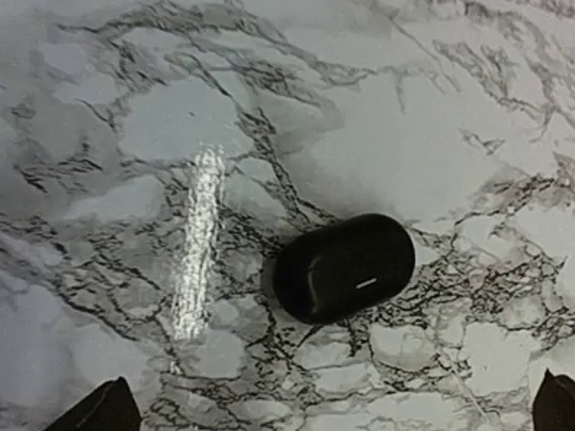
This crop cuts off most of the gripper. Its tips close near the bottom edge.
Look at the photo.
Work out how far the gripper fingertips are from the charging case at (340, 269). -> 4.0 in
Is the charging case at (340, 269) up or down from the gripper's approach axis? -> down
